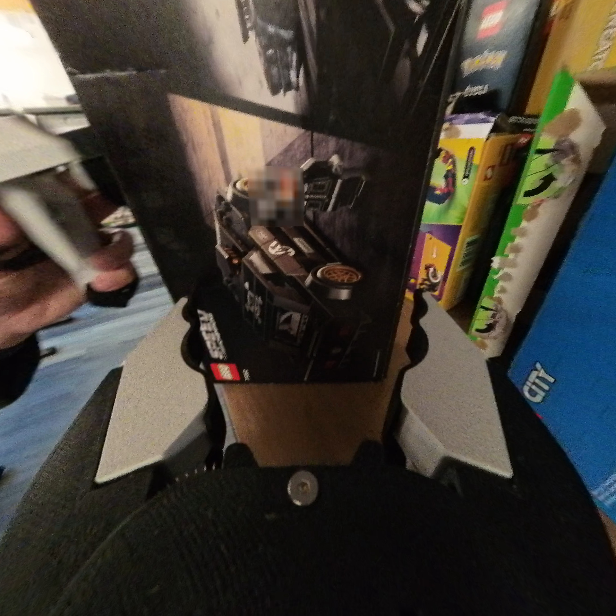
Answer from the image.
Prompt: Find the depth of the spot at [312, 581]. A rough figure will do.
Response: 4 cm

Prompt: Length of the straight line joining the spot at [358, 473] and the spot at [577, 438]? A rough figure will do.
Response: 16 cm

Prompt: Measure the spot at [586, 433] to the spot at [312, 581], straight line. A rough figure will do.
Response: 17 cm

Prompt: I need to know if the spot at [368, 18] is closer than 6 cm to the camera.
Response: nope

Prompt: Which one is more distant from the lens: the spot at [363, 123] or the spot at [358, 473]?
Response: the spot at [363, 123]

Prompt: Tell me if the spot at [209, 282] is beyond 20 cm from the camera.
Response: nope

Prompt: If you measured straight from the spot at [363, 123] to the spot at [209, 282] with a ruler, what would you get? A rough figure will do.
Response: 10 cm

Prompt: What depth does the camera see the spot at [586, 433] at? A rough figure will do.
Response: 13 cm

